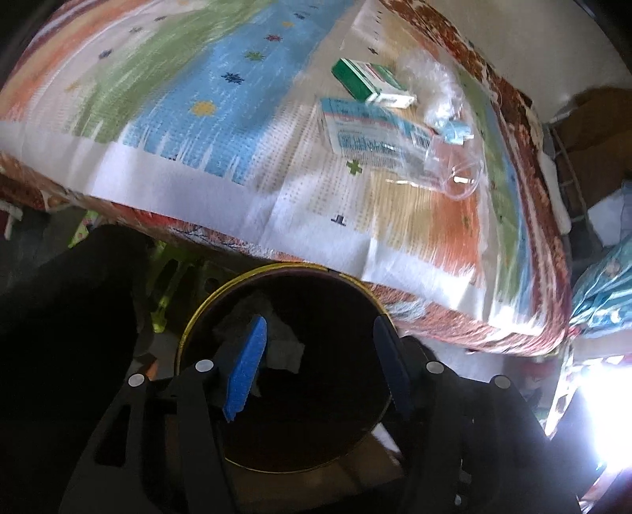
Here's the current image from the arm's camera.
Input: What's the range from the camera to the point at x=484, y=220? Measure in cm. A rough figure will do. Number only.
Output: 33
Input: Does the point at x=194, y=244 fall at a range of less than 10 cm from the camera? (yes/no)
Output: no
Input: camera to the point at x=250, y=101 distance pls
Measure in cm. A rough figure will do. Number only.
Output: 18
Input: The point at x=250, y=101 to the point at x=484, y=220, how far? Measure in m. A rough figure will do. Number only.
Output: 0.37
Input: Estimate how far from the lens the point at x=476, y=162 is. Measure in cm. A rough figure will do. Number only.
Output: 36
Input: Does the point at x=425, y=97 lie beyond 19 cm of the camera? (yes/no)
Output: yes
